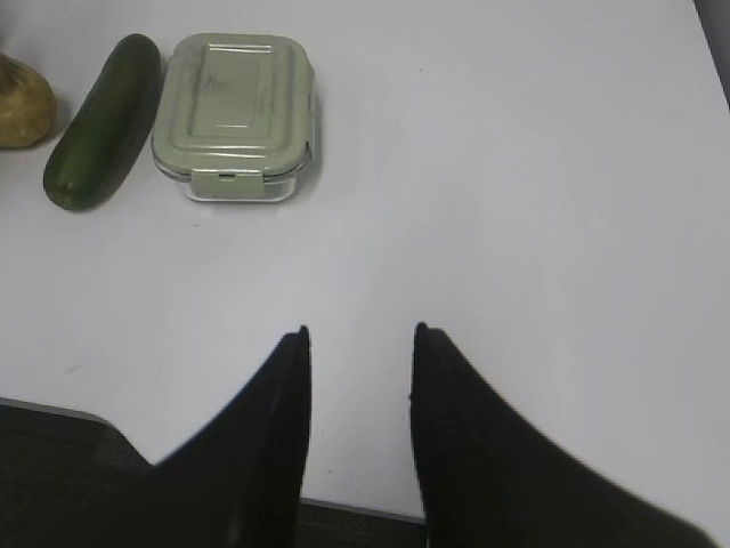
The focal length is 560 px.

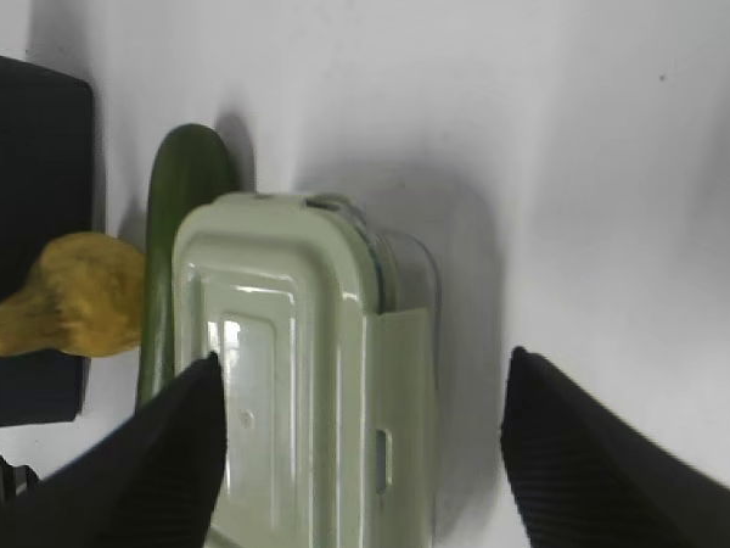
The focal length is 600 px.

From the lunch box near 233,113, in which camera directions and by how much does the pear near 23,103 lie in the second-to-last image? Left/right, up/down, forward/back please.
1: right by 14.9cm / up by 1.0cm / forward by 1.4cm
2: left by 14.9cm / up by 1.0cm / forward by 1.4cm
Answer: 2: left by 14.9cm / up by 1.0cm / forward by 1.4cm
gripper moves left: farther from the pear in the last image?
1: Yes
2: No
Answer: 2: No
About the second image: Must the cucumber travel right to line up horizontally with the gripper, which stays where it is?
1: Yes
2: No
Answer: 1: Yes
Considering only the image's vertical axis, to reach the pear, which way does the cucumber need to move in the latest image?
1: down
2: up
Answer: 1: down
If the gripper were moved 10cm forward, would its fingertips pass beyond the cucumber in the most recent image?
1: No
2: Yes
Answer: 1: No
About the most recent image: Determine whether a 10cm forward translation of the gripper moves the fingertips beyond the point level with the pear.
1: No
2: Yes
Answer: 1: No
